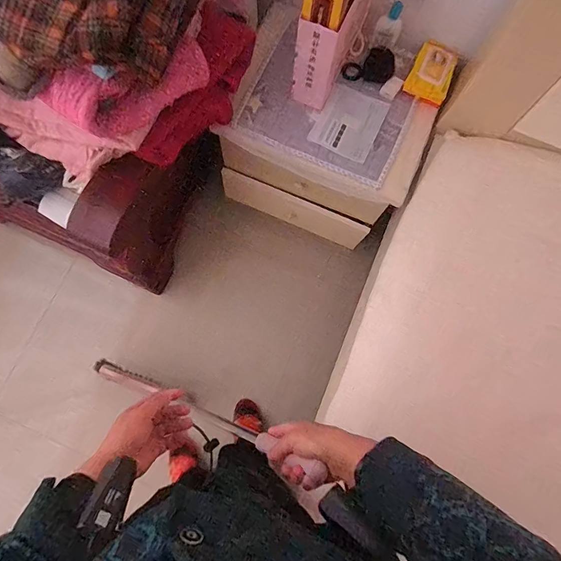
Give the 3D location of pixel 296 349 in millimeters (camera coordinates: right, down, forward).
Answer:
(55, 245, 1397)

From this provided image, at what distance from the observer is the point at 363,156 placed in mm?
903

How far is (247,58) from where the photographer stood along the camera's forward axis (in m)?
0.804

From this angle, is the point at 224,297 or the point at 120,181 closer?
the point at 120,181

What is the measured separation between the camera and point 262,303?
147.9 cm

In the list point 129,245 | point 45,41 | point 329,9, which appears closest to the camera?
point 45,41

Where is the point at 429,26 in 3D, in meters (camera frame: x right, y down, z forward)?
(0.356, -0.610, 0.910)

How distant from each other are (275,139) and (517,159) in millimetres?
549

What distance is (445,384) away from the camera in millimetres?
776

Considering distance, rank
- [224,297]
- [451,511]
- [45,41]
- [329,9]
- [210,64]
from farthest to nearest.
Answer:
[224,297] > [210,64] > [329,9] > [45,41] > [451,511]

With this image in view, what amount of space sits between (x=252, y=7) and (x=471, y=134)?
0.586 m

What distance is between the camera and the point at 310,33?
0.737 metres

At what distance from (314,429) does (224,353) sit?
113.8 centimetres

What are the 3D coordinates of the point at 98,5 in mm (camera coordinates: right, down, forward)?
(-278, -420, 558)

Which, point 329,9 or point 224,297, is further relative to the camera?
point 224,297

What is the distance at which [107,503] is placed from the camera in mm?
365

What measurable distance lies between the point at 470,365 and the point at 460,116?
22.28 inches

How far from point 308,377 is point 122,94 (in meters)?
1.025

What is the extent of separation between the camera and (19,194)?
919 mm

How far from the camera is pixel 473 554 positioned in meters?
0.307

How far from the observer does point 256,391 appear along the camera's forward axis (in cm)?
145.8

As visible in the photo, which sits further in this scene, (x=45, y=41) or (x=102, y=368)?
(x=102, y=368)

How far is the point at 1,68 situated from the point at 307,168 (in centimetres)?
61.0
